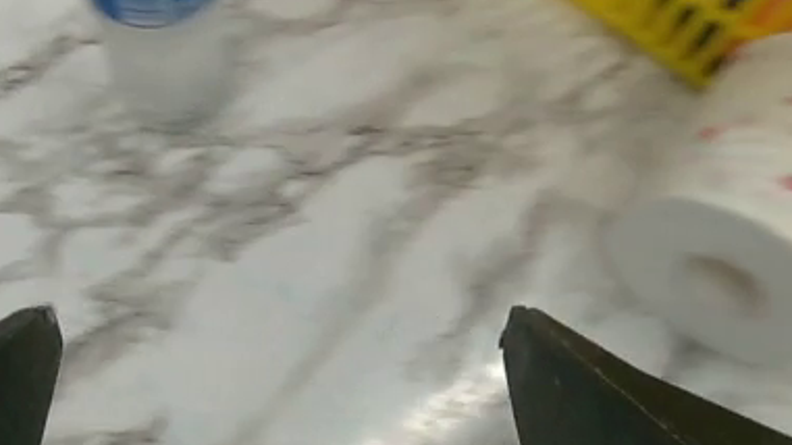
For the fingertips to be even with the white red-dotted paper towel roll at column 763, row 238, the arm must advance 12.3cm.
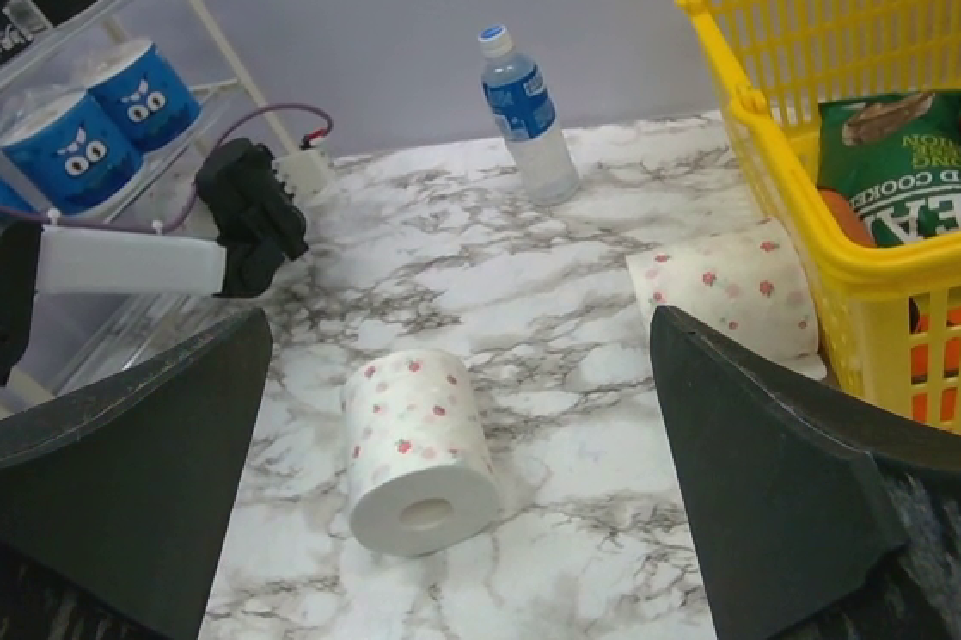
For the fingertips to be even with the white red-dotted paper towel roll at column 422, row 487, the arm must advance 8.6cm.
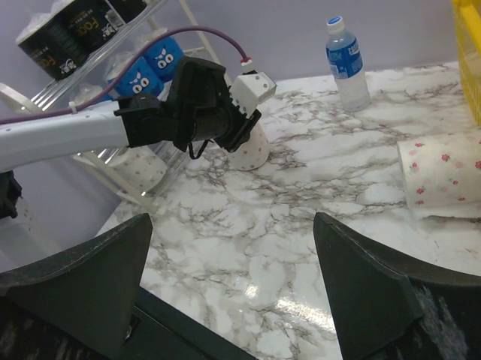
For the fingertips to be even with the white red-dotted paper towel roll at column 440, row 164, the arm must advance 19.3cm.
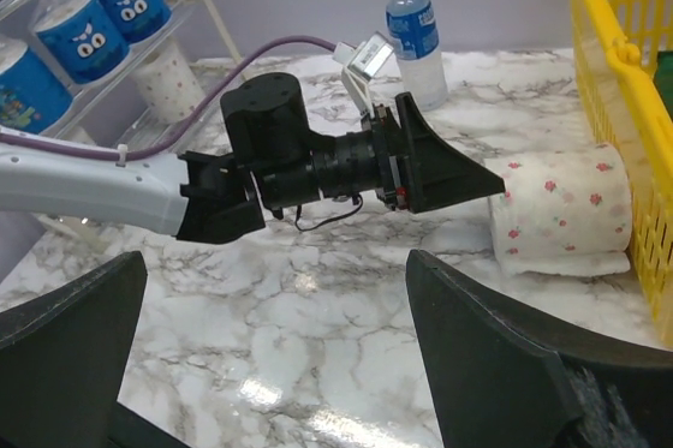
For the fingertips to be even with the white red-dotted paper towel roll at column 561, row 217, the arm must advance 18.3cm.
